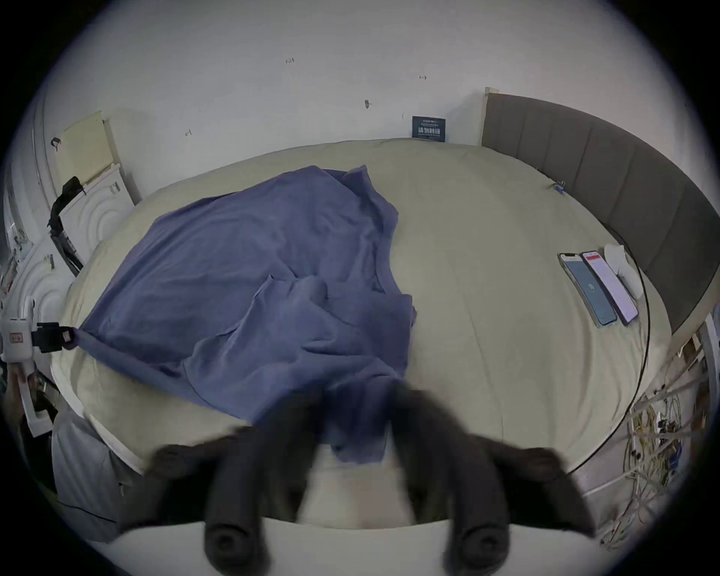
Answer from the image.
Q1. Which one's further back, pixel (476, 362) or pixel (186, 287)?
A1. That's pixel (186, 287).

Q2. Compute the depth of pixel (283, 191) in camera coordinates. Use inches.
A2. The depth is 14.1 inches.

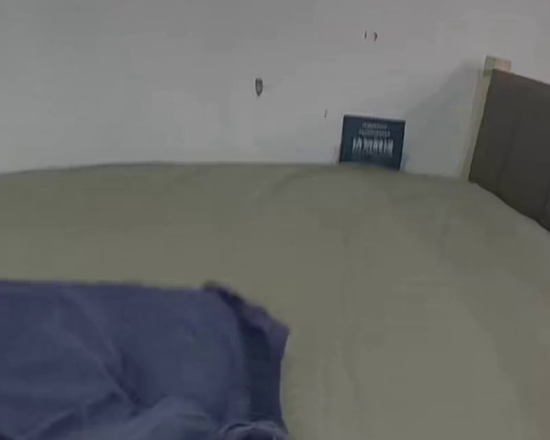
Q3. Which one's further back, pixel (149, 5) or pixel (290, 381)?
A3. That's pixel (149, 5).

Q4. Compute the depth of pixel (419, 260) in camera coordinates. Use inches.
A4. The depth is 22.2 inches.

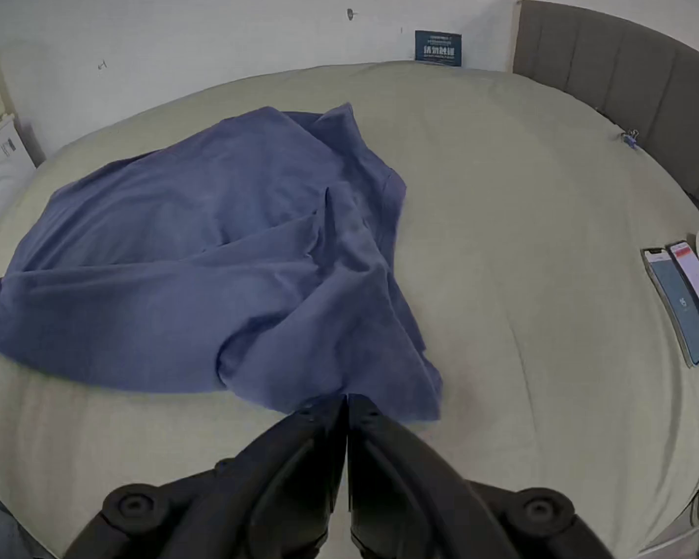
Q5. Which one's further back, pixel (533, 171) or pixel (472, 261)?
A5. That's pixel (533, 171).

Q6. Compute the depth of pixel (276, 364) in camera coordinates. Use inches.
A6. The depth is 6.0 inches.

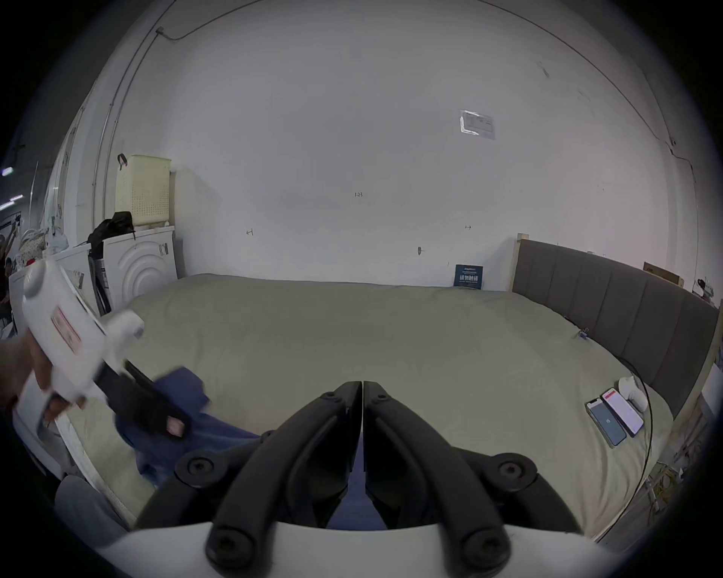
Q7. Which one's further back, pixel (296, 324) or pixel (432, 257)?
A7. That's pixel (432, 257).

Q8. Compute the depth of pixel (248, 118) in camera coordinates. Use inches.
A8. The depth is 35.2 inches.

